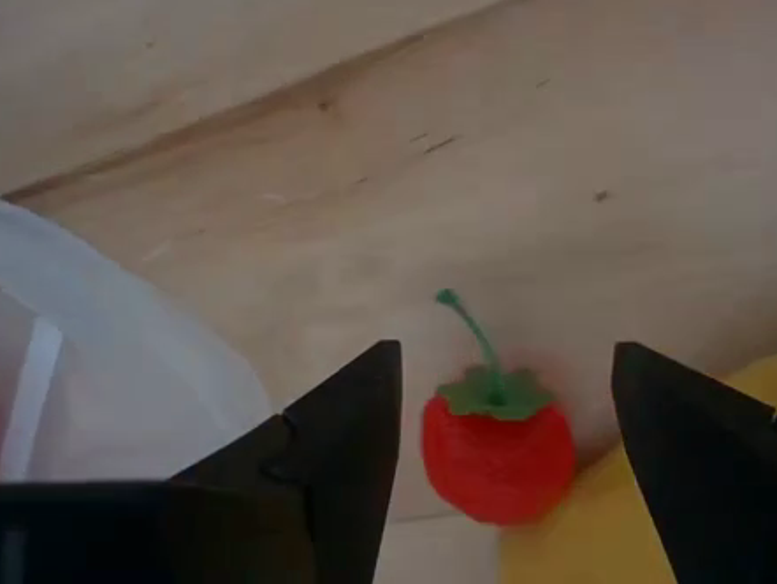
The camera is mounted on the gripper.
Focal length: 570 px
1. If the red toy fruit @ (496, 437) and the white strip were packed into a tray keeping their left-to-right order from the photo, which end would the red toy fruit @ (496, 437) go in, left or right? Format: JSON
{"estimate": "right"}
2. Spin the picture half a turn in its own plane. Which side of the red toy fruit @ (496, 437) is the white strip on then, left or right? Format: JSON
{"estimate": "right"}
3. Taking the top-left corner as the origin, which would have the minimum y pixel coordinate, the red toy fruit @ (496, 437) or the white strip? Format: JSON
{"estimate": "the white strip"}
